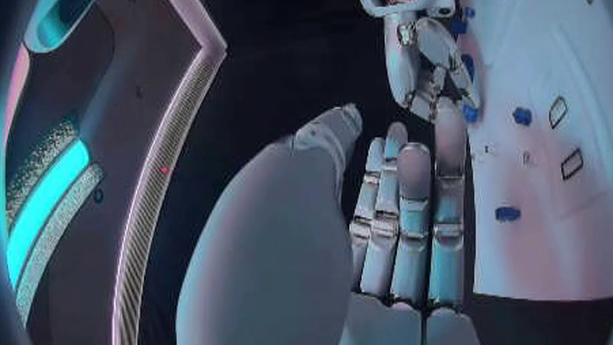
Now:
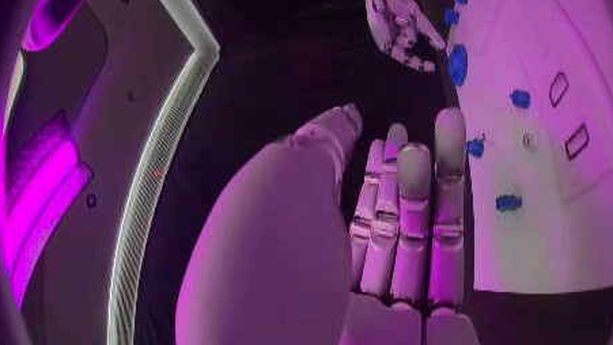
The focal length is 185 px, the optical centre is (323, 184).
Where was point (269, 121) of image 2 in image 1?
[276, 121]
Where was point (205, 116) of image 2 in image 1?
[212, 114]
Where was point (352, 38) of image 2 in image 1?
[359, 40]
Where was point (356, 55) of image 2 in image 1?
[363, 56]
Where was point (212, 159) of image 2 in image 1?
[219, 157]
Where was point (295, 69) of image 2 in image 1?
[302, 70]
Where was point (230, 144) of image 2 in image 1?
[236, 143]
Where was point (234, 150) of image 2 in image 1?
[241, 148]
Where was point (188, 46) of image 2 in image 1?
[195, 44]
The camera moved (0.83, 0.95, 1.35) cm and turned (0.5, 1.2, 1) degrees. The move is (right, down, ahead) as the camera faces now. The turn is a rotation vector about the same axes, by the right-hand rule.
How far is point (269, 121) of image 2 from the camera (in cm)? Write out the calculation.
Match in image 1: (276, 121)
Lens distortion: too large to triangulate
Depth by eye ≈ 103.3 cm
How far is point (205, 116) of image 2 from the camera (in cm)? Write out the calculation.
Match in image 1: (212, 114)
Lens distortion: too large to triangulate
Depth by eye ≈ 116.5 cm
